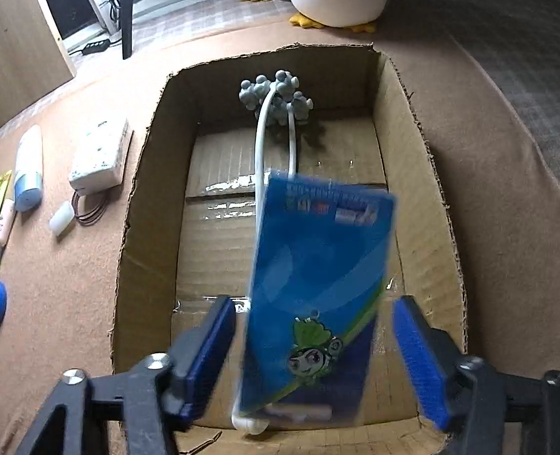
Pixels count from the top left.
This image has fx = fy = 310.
Which sits in front relative to the camera, the surface at (466, 432) or the surface at (498, 214)?
Answer:
the surface at (466, 432)
Would the surface at (381, 174) be farther from the viewpoint than the surface at (120, 177)? Write 1 for yes and 0 for no.
Answer:
0
How far off is the surface at (178, 319) from the surface at (466, 432)?
Answer:
18 centimeters
the depth at the surface at (232, 148)?
Answer:
24 centimeters
How far off is the surface at (551, 169) from whoever took this picture?
Answer:
20 centimeters
Kindly provide the distance between the surface at (120, 177) and the surface at (232, 148).
Answer:
11 centimeters
Camera distance of the surface at (178, 319)?
Answer:
19 centimeters
